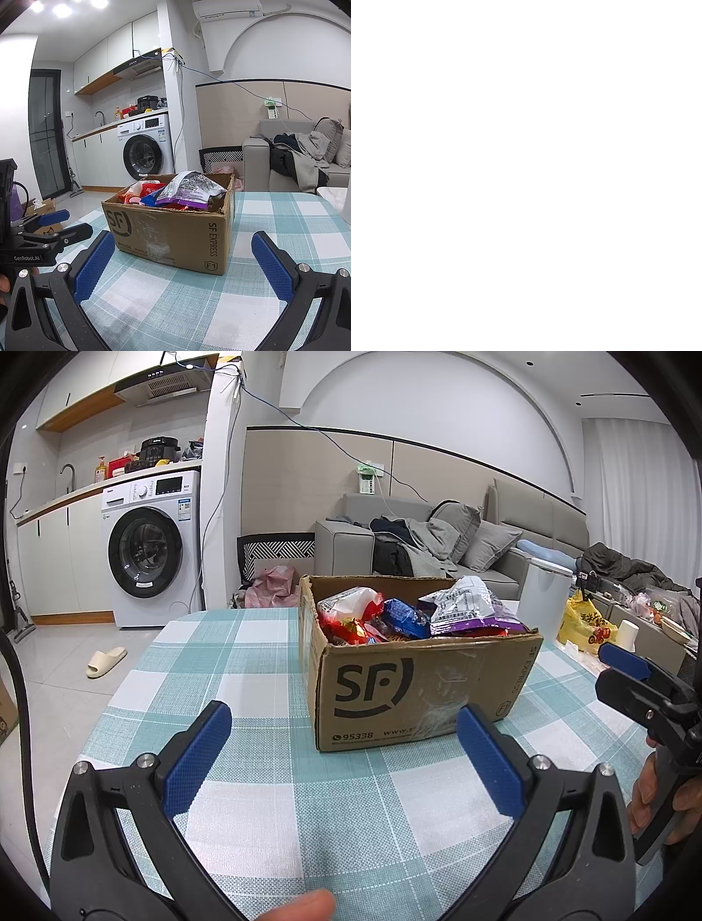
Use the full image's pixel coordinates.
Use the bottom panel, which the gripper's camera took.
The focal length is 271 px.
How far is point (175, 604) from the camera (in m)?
1.79
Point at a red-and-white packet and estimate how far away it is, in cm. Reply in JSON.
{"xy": [347, 610], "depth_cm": 28.9}
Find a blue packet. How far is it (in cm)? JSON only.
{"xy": [404, 619], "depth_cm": 29.2}
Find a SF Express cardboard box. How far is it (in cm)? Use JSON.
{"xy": [421, 693], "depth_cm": 25.3}
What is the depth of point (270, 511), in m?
2.37
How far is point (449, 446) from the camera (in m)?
2.25
